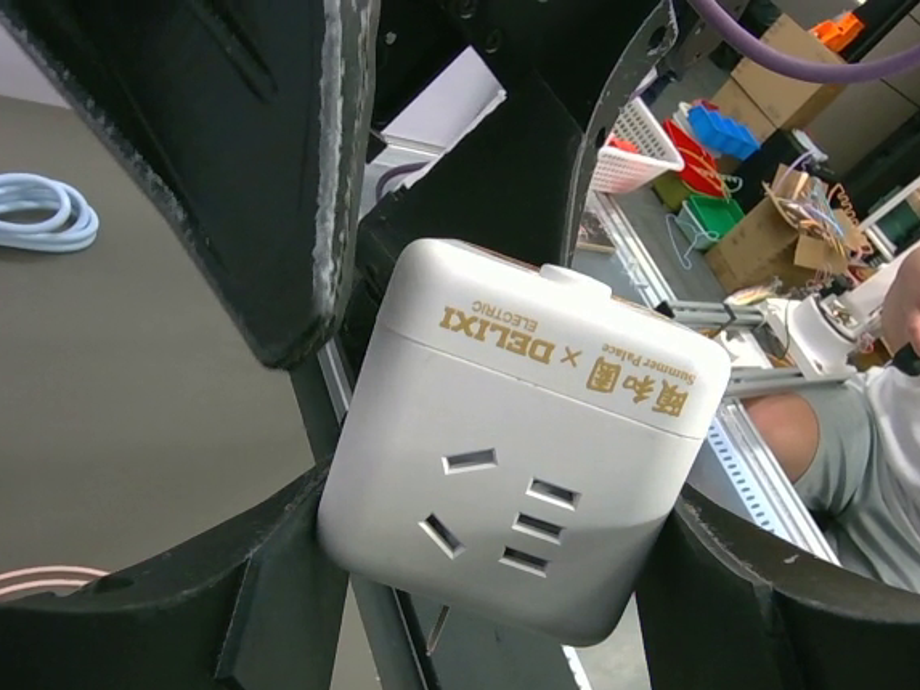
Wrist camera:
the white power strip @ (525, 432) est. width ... 0.055 m.
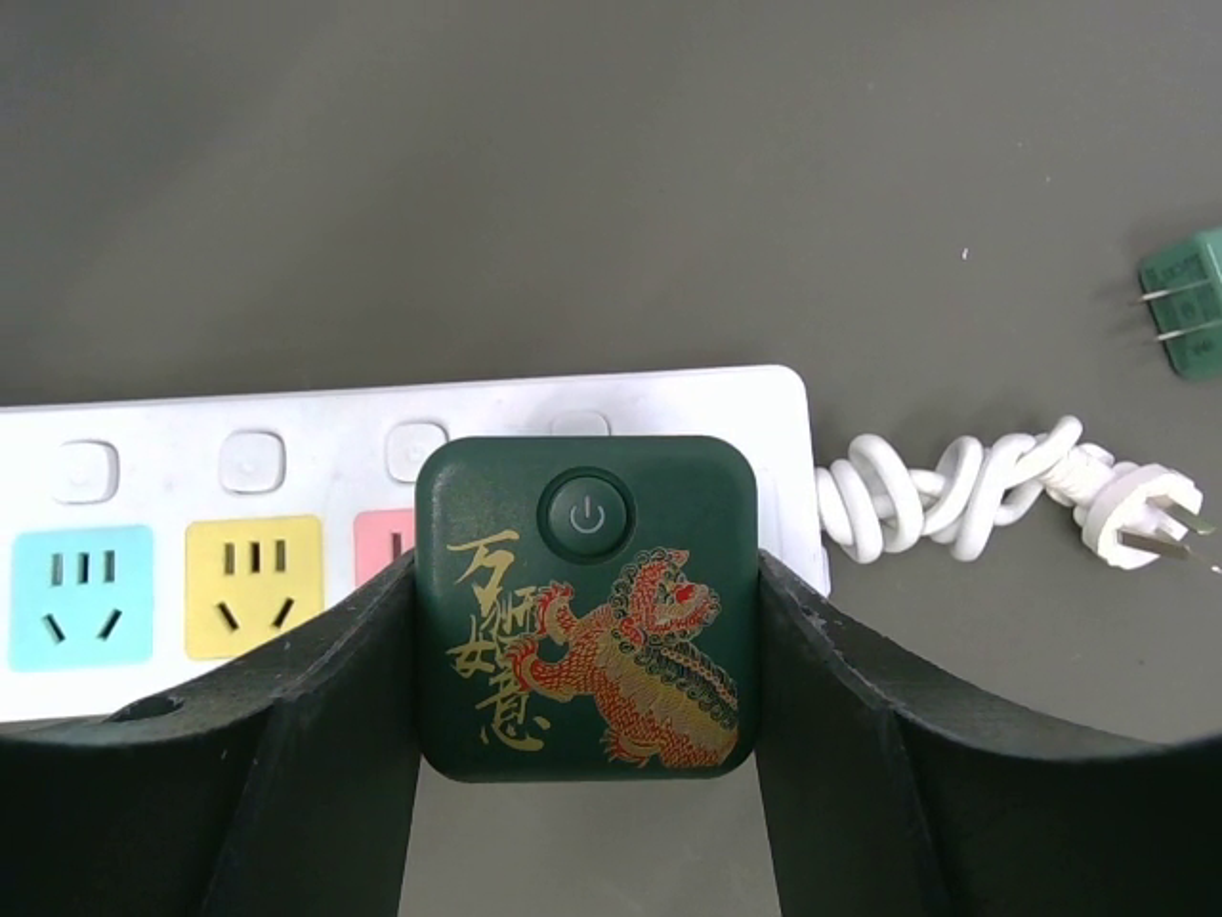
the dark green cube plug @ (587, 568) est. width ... 0.054 m.
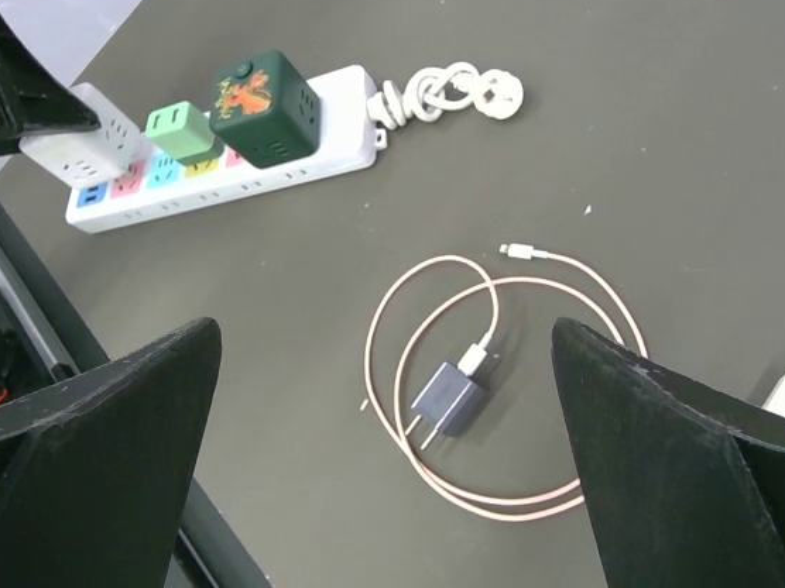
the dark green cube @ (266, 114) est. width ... 0.081 m.
